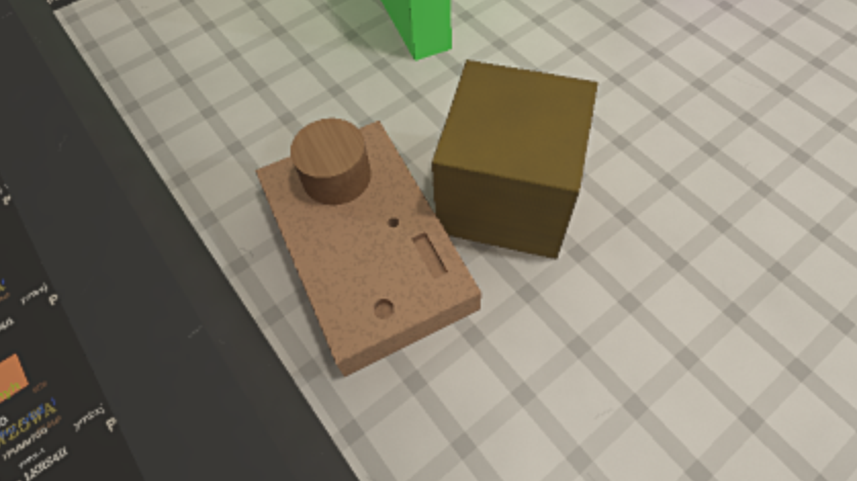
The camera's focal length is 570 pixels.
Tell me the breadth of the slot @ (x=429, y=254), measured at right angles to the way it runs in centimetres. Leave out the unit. 0.7
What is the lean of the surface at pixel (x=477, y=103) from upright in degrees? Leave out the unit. 90
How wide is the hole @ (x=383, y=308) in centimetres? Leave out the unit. 0.9
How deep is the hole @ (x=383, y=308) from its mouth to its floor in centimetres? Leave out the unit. 0.5
